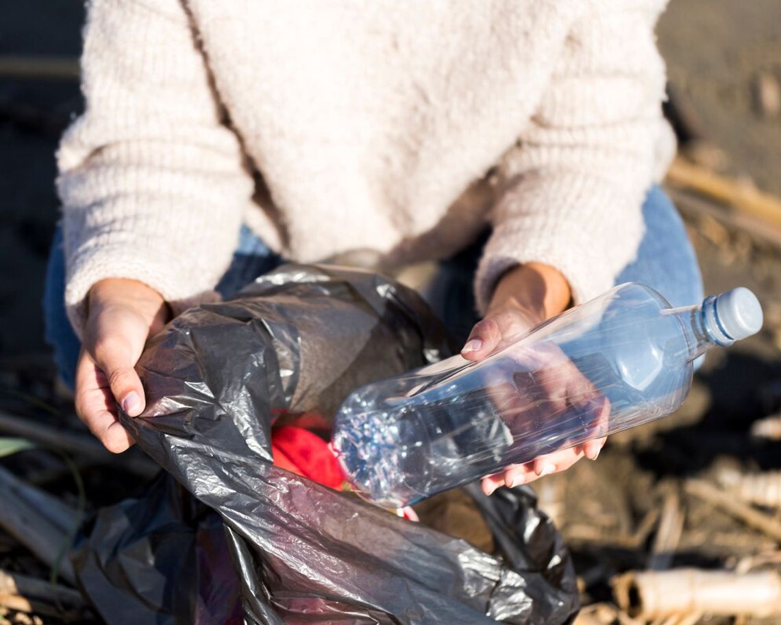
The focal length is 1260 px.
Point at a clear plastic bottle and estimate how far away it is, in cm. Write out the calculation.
Position in the image: (531, 392)
Opposite edges: (341, 464), (760, 308)
Apparent span = √((760 - 341)² + (464 - 308)²) = 447 px
Actual span ≈ 30.6 cm
Depth = focal length · actual span / apparent span = 1260 · 30.6 / 447 = 86.3 cm
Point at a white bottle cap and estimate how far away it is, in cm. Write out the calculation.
Position in the image: (739, 313)
Opposite edges: (730, 290), (747, 336)
Apparent span = √((747 - 730)² + (336 - 290)²) = 49 px
Actual span ≈ 2.8 cm
Depth = focal length · actual span / apparent span = 1260 · 2.8 / 49 = 72.0 cm
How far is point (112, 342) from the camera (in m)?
0.82
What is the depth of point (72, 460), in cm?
115.7
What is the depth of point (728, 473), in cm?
121.6
